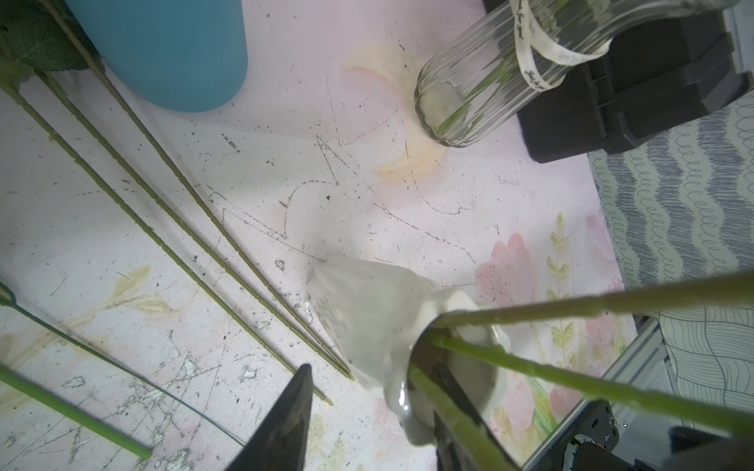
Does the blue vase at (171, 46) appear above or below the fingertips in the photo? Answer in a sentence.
The blue vase at (171, 46) appears above the fingertips in the photo.
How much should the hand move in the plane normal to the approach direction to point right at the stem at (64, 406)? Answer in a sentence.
The sideways and vertical offset from the gripper's axis to the stem at (64, 406) is 20.9 cm left and 9.4 cm down.
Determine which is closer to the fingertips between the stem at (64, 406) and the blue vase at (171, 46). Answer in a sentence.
Considering the stem at (64, 406) and the blue vase at (171, 46), the one nearest the gripper tips turns out to be the blue vase.
